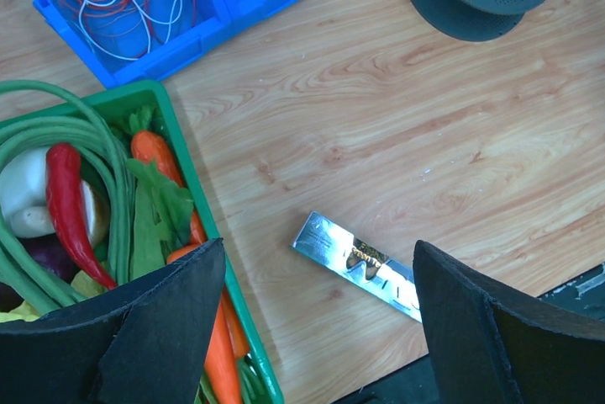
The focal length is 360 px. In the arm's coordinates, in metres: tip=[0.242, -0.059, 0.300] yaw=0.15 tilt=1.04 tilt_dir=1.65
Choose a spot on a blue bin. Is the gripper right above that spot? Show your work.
Blue bin: pixel (204, 27)
Spot straight below the gripper: (288, 254)
Gap right in the picture ≈ -0.099 m
Gap up in the picture ≈ 0.242 m
Picture right, in the arm's axes = (cos(yaw), sin(yaw)) = (cos(0.15), sin(0.15)) = (0.989, 0.149)
Picture up, in the arm's axes = (-sin(yaw), cos(yaw)) = (-0.149, 0.989)
Move = gap right × picture right + gap up × picture up = -0.099 × (0.989, 0.149) + 0.242 × (-0.149, 0.989) = (-0.134, 0.225) m
Target = tip + move = (0.242, -0.059) + (-0.134, 0.225) = (0.108, 0.166) m
Distance to move = √((-0.134)² + 0.225²) = 0.262 m
Lined up (within 0.02 m)? 0.262 ≥ 0.02, so no
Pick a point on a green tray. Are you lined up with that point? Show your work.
Green tray: pixel (120, 100)
Spot straight below the gripper: (288, 254)
Gap right in the picture ≈ -0.178 m
Gap up in the picture ≈ 0.153 m
Picture right, in the arm's axes = (cos(yaw), sin(yaw)) = (cos(0.15), sin(0.15)) = (0.989, 0.149)
Picture up, in the arm's axes = (-sin(yaw), cos(yaw)) = (-0.149, 0.989)
Move = gap right × picture right + gap up × picture up = -0.178 × (0.989, 0.149) + 0.153 × (-0.149, 0.989) = (-0.199, 0.125) m
Target = tip + move = (0.242, -0.059) + (-0.199, 0.125) = (0.043, 0.066) m
Distance to move = √((-0.199)² + 0.125²) = 0.235 m
Lined up (within 0.02 m)? 0.235 ≥ 0.02, so no
